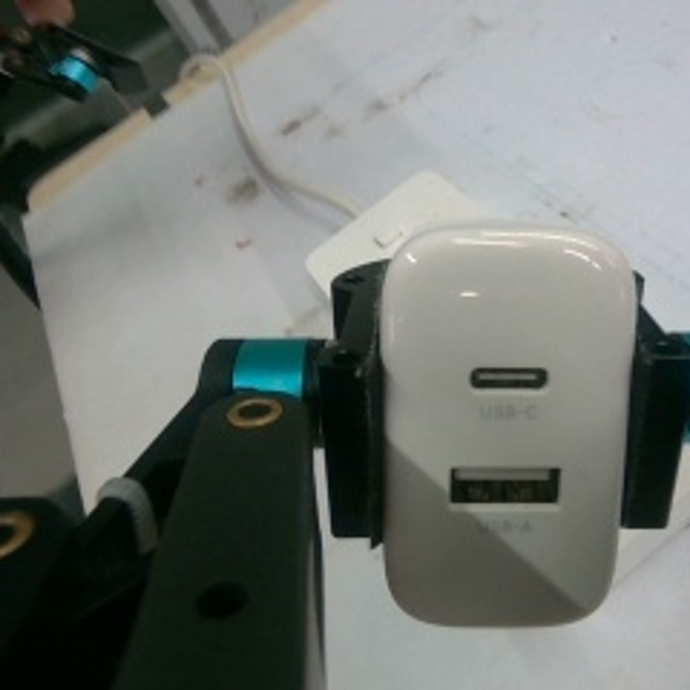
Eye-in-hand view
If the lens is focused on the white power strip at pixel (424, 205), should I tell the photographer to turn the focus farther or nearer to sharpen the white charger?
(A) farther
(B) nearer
(B)
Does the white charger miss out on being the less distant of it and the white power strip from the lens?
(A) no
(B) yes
(A)
